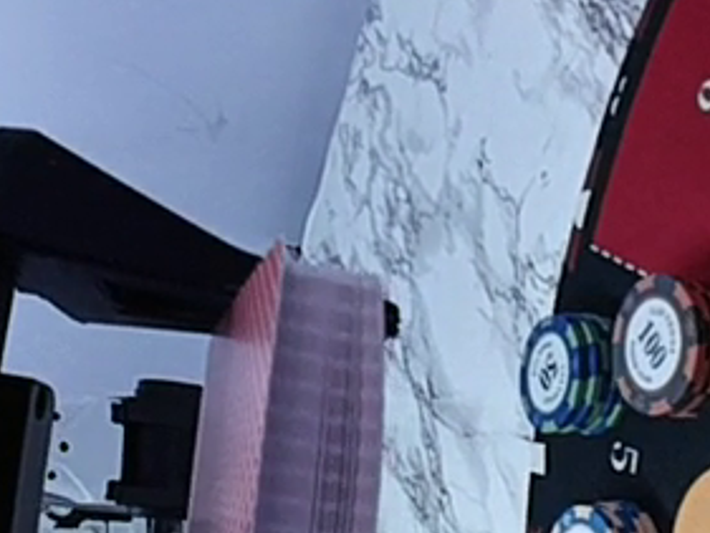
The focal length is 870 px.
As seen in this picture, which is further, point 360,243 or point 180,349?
point 180,349

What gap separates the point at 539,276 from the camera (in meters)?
0.339

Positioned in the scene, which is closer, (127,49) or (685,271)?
(685,271)

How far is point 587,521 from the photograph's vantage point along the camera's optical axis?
0.254 m

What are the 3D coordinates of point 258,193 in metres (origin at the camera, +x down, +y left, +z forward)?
(-0.061, 0.080, 0.722)

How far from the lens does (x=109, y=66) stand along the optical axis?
639 millimetres

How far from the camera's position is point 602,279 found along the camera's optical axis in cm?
29.2

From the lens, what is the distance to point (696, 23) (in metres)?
0.252

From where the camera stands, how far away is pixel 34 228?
14.0cm

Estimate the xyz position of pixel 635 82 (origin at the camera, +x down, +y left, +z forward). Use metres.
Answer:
(-0.062, -0.096, 0.283)

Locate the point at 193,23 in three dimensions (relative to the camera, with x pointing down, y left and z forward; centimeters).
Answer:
(-18.1, 12.2, 63.2)

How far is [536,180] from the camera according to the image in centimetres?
34.9

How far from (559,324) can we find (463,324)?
117 millimetres

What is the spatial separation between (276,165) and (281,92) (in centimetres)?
6.5

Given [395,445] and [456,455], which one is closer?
[456,455]

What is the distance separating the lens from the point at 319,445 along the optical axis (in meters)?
0.113

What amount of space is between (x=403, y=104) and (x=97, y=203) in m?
0.380

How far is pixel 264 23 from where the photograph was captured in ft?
2.106

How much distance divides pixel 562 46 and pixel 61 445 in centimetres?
34.7

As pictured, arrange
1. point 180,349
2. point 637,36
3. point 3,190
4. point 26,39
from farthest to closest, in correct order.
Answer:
point 180,349 > point 26,39 > point 637,36 > point 3,190

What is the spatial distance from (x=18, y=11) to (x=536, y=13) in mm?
417

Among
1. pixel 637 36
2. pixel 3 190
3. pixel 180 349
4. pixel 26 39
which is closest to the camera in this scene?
pixel 3 190

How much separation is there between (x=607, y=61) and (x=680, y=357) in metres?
0.128
